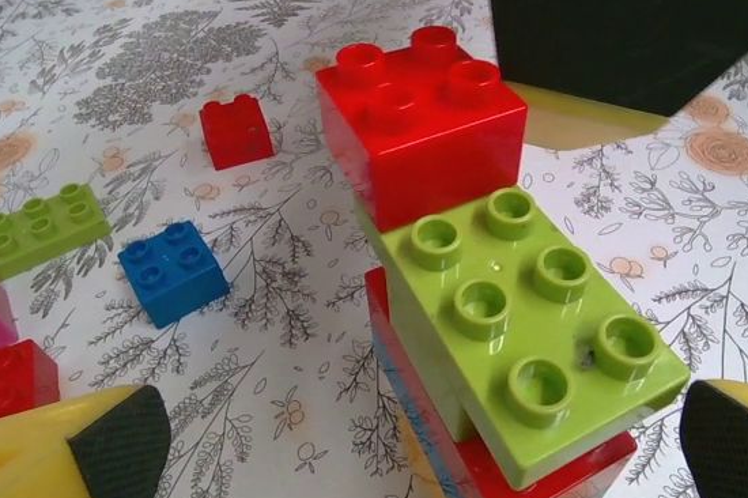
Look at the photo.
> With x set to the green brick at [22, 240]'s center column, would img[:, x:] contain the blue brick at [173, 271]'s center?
yes
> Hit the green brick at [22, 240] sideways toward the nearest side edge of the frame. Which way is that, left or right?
left
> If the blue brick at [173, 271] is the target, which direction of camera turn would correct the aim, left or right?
left
